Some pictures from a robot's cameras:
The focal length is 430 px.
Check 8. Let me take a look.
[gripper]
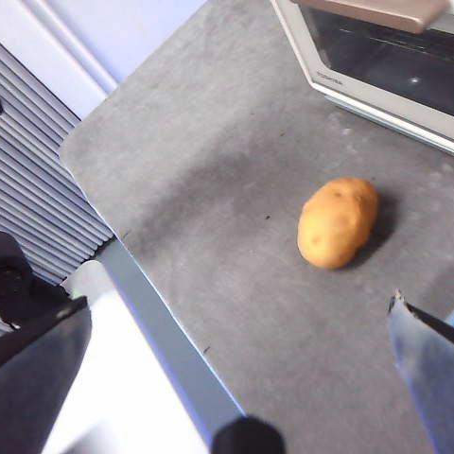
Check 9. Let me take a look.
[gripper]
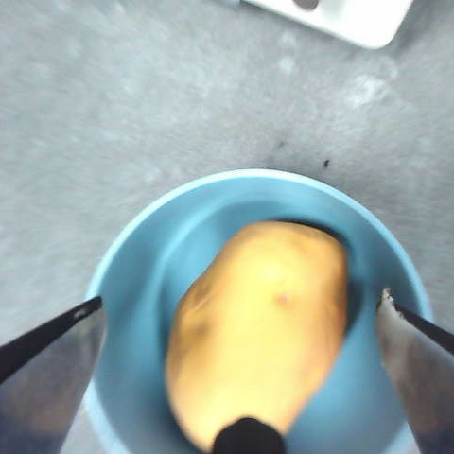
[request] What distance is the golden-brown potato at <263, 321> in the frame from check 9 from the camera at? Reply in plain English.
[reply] The distance between the lens and the golden-brown potato at <263, 321> in the frame from check 9 is 14.6 centimeters.
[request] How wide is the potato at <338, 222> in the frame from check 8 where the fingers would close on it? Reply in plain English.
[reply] To grasp the potato at <338, 222> in the frame from check 8, the gripper must open about 6.6 centimeters.
